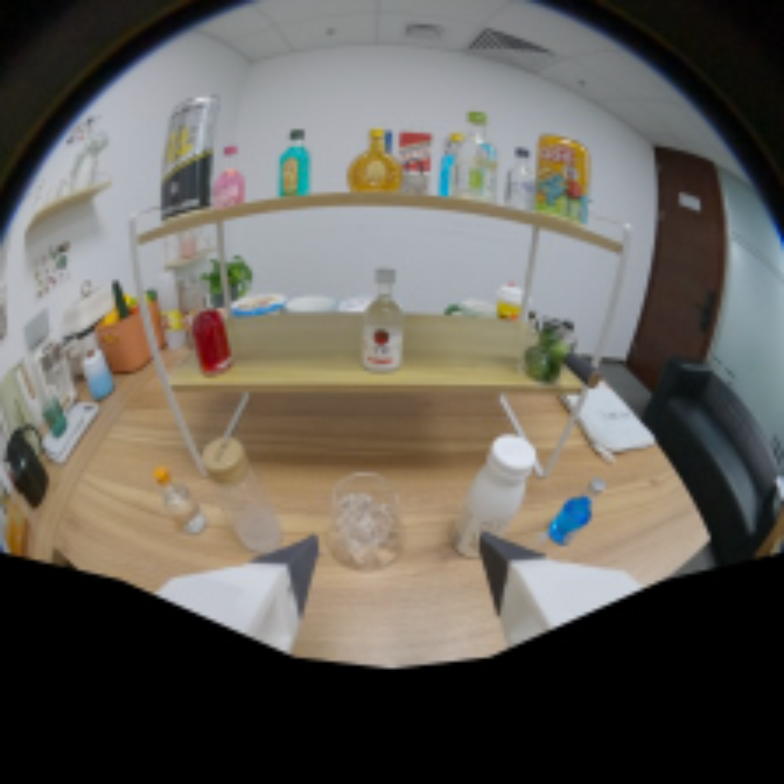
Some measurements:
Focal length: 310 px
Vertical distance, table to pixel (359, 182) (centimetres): 35
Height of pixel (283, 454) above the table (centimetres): 0
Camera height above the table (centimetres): 31
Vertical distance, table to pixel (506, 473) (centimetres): 14
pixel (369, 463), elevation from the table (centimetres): 0
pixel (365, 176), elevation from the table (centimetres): 36
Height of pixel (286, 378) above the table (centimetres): 16
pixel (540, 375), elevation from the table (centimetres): 17
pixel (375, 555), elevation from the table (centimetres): 3
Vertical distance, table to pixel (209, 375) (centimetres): 16
